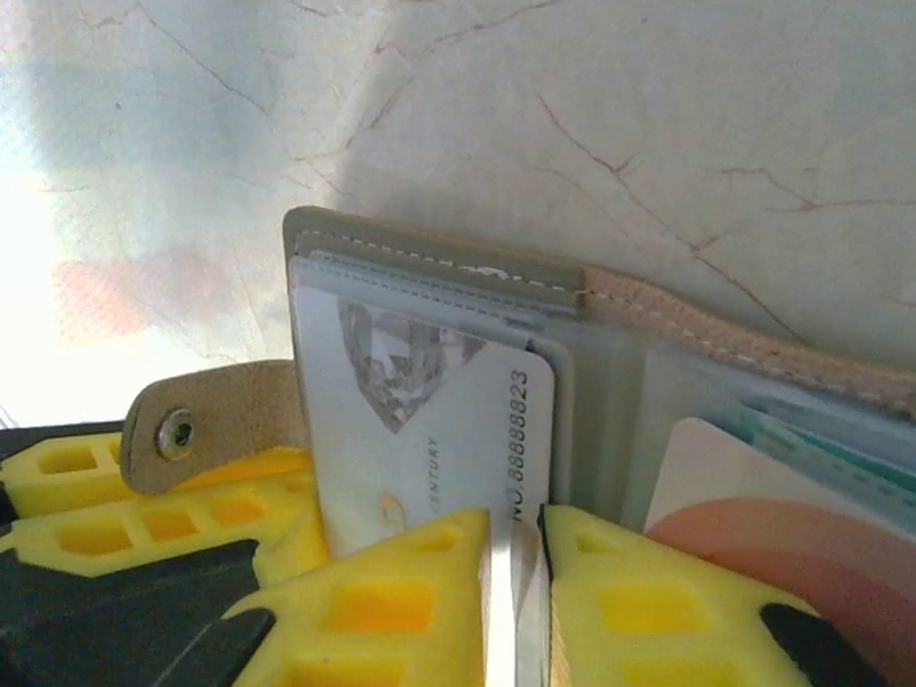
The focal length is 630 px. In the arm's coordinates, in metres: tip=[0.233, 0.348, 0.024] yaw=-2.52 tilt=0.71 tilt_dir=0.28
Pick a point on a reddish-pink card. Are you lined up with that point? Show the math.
Reddish-pink card: at (782, 544)
Spot straight below the gripper: (533, 527)
Gap right in the image ~ 0.036 m
Gap up in the image ~ 0.012 m (as if seen from straight overhead; perspective puts the point's pixel below the landing spot)
Image right, in the arm's axes = (cos(yaw), sin(yaw)) = (cos(-2.52), sin(-2.52)) = (-0.813, -0.582)
Image up, in the arm's axes = (-sin(yaw), cos(yaw)) = (0.582, -0.813)
Move = gap right * image right + gap up * image up = 0.036 * (-0.813, -0.582) + 0.012 * (0.582, -0.813) = (-0.022, -0.031) m
Goal = tip + move = (0.233, 0.348) + (-0.022, -0.031) = (0.211, 0.317) m
Distance to move = sqrt((-0.022)**2 + (-0.031)**2) = 0.038 m
Lined up (within 0.02 m)? 0.038 >= 0.02, so no
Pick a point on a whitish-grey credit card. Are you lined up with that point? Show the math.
Whitish-grey credit card: at (415, 416)
Spot straight below the gripper: (533, 527)
Gap right in the image ~ -0.022 m
Gap up in the image ~ 0.014 m
Image right, in the arm's axes = (cos(yaw), sin(yaw)) = (cos(-2.52), sin(-2.52)) = (-0.813, -0.582)
Image up, in the arm's axes = (-sin(yaw), cos(yaw)) = (0.582, -0.813)
Move = gap right * image right + gap up * image up = -0.022 * (-0.813, -0.582) + 0.014 * (0.582, -0.813) = (0.026, 0.001) m
Goal = tip + move = (0.233, 0.348) + (0.026, 0.001) = (0.259, 0.349) m
Distance to move = sqrt(0.026**2 + 0.001**2) = 0.026 m
Lined up (within 0.02 m)? 0.026 >= 0.02, so no
